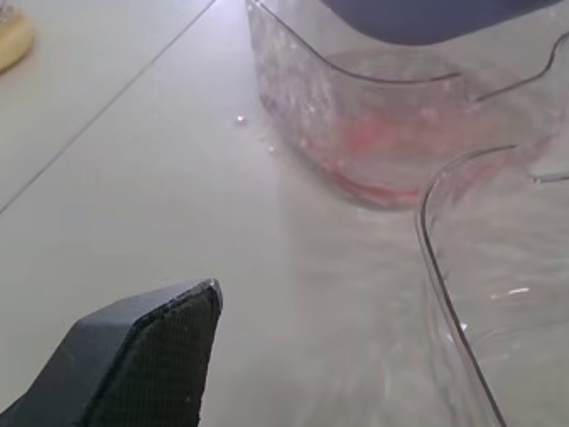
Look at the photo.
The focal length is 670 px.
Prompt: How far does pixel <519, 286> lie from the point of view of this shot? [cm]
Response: 26.9 centimetres

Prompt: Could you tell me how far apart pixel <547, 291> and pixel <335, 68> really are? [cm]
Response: 12.9 centimetres

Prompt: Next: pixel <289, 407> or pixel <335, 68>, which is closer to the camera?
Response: pixel <289, 407>

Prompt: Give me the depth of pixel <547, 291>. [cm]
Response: 26.6 centimetres

